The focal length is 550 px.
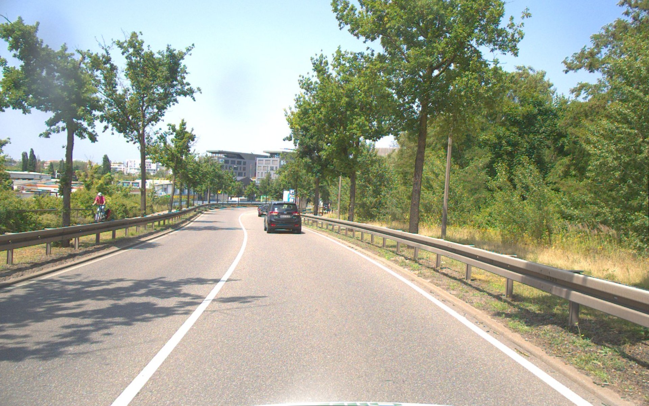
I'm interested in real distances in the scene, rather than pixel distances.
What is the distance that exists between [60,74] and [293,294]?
11.2m

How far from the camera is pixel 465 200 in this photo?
34.0 m

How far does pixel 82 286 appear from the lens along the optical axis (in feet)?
32.7

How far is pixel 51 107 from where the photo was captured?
52.1 ft

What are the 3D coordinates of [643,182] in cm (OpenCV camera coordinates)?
(1163, -61, 2024)

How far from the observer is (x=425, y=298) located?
8.93 m

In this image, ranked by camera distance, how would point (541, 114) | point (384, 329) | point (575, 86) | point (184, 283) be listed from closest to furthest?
1. point (384, 329)
2. point (184, 283)
3. point (575, 86)
4. point (541, 114)

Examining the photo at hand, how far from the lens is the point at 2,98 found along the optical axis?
14.9 meters

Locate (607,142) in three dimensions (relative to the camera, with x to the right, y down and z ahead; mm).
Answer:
(9397, -1842, 18448)

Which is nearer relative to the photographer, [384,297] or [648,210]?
[384,297]

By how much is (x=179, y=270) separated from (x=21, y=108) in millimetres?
7114

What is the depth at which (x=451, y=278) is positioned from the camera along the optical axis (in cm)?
1081

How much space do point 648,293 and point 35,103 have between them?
15474mm

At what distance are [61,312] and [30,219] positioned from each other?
1570 cm

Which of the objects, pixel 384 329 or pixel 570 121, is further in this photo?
pixel 570 121

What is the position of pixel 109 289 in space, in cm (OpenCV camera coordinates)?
(-388, 150, 961)

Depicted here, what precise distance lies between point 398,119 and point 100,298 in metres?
11.1

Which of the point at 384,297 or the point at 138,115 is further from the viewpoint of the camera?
the point at 138,115

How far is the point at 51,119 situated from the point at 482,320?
13.5 m

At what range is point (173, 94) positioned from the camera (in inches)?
1148

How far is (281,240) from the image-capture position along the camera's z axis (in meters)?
22.8

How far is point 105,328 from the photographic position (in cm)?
670

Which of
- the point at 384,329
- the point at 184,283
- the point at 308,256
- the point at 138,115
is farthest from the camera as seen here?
the point at 138,115
